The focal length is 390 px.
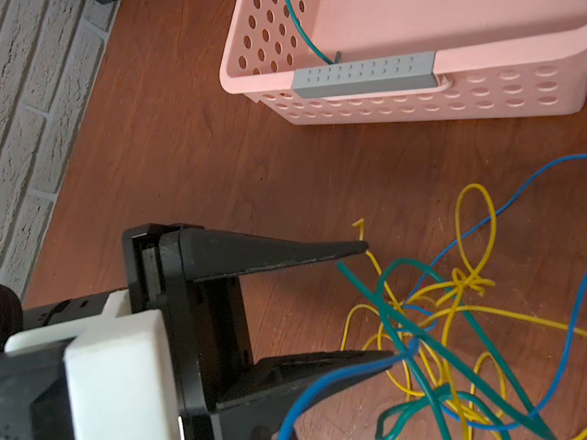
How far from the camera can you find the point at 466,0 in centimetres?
26.9

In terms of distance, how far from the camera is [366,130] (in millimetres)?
290

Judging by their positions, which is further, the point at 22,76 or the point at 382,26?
the point at 22,76

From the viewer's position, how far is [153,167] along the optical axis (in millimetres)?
424

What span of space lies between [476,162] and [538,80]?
6.0 centimetres

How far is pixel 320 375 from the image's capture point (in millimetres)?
155

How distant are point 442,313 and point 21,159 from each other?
0.606 m

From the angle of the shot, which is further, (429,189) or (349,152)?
(349,152)

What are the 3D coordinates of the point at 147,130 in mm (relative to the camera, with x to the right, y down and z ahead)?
(-170, -97, 446)

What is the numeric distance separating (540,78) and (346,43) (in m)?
0.161

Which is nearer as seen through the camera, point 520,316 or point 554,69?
point 554,69

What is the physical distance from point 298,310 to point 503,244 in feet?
0.455

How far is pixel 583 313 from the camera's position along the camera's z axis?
0.201 m

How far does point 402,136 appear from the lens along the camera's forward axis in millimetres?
273

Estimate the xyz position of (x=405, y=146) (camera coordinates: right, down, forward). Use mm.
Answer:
(75, -47, 270)

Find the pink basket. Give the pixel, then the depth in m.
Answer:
(402, 104), 0.242 m

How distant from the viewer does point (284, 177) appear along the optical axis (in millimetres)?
320

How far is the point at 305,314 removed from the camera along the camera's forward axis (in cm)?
28.1
